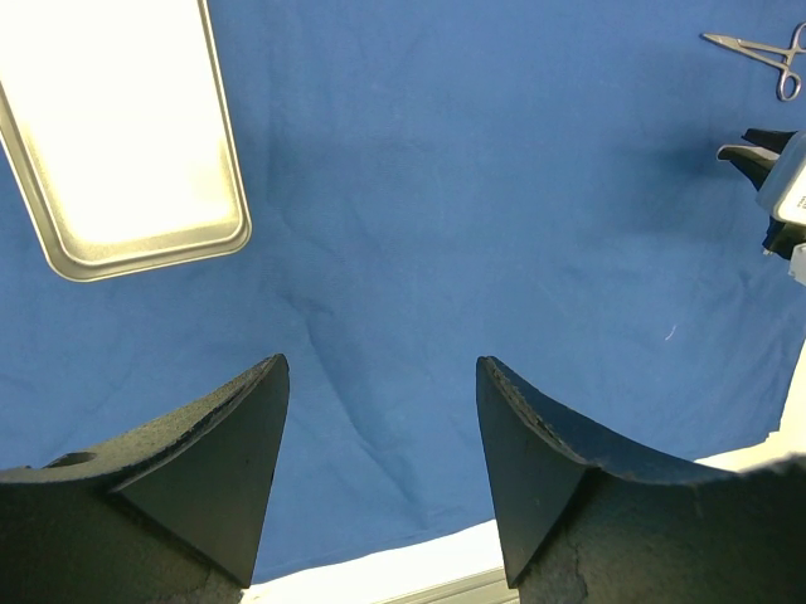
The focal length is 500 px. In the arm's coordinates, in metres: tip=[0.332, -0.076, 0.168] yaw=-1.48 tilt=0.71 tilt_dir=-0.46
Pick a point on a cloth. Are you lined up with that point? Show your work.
Cloth: at (480, 176)
Spot straight below the gripper: (287, 267)
Gap right in the image ≈ 0.125 m
Gap up in the image ≈ 0.048 m
Image right, in the arm's axes = (cos(yaw), sin(yaw)) = (cos(-1.48), sin(-1.48)) = (0.091, -0.996)
Image up, in the arm's axes = (-sin(yaw), cos(yaw)) = (0.996, 0.091)
Move = gap right × image right + gap up × image up = 0.125 × (0.091, -0.996) + 0.048 × (0.996, 0.091) = (0.059, -0.120) m
New position = tip + move = (0.332, -0.076) + (0.059, -0.120) = (0.391, -0.196) m
Length of the move = √(0.059² + (-0.120)²) = 0.134 m
Lined up (within 0.02 m)? 0.134 ≥ 0.02, so no
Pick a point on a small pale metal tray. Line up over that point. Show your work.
Small pale metal tray: at (116, 132)
Spot straight below the gripper: (287, 267)
Gap right in the image ≈ -0.076 m
Gap up in the image ≈ 0.071 m
Image right, in the arm's axes = (cos(yaw), sin(yaw)) = (cos(-1.48), sin(-1.48)) = (0.091, -0.996)
Image up, in the arm's axes = (-sin(yaw), cos(yaw)) = (0.996, 0.091)
Move = gap right × image right + gap up × image up = -0.076 × (0.091, -0.996) + 0.071 × (0.996, 0.091) = (0.064, 0.082) m
New position = tip + move = (0.332, -0.076) + (0.064, 0.082) = (0.396, 0.006) m
Length of the move = √(0.064² + 0.082²) = 0.104 m
Lined up before moving (within 0.02 m)? 0.104 ≥ 0.02, so no
